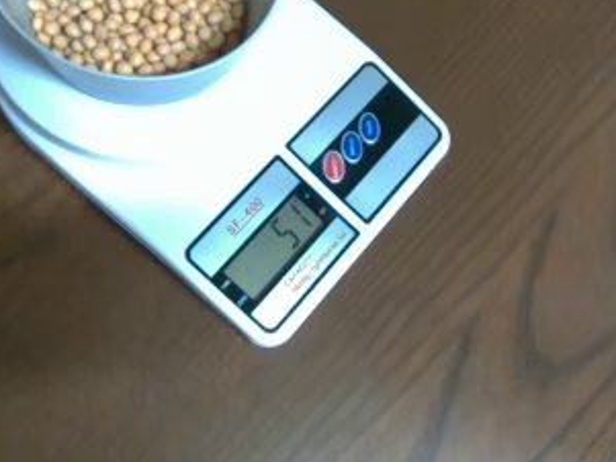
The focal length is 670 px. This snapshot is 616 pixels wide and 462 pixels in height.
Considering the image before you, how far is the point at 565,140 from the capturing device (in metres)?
0.382

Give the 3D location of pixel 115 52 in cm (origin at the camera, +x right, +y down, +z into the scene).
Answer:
(-8.2, -7.6, 28.8)

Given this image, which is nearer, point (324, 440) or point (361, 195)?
point (324, 440)

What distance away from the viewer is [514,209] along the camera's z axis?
1.190ft

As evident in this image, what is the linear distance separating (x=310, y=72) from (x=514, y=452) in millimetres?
214

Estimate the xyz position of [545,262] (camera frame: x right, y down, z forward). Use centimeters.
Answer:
(12.7, 1.7, 35.6)

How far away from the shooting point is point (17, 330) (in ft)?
0.970

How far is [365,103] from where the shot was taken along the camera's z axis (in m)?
0.341

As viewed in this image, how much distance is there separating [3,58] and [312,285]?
0.168 meters

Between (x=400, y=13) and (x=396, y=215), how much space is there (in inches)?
4.80

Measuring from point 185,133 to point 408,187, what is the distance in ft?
0.371

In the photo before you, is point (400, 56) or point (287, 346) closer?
point (287, 346)

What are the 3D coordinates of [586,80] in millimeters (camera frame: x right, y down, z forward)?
(163, -88, 398)

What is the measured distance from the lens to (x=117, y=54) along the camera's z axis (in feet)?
0.950

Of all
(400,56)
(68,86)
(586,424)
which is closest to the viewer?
(68,86)

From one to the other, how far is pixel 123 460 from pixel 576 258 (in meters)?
0.254

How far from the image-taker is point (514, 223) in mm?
360

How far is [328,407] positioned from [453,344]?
0.236 ft

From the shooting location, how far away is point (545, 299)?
350mm

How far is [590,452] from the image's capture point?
1.081 feet

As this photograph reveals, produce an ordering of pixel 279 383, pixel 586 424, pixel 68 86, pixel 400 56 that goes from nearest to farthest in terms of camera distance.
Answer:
pixel 68 86 → pixel 279 383 → pixel 586 424 → pixel 400 56

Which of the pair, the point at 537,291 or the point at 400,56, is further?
the point at 400,56

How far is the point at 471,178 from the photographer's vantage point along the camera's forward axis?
0.363 meters
